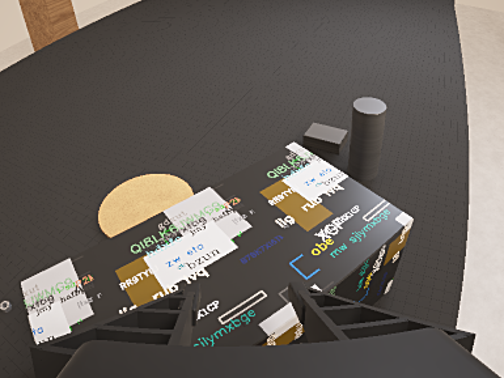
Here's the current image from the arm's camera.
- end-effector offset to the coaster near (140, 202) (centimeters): left by 10, up by 1, forward by 22
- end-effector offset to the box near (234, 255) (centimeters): left by 0, up by 0, forward by 5
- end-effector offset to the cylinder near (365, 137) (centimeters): right by 13, up by 8, forward by 18
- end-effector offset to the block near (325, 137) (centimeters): right by 11, up by 8, forward by 26
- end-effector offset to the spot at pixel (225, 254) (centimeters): left by 1, up by 0, forward by 6
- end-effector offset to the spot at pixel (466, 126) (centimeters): right by 31, up by 10, forward by 26
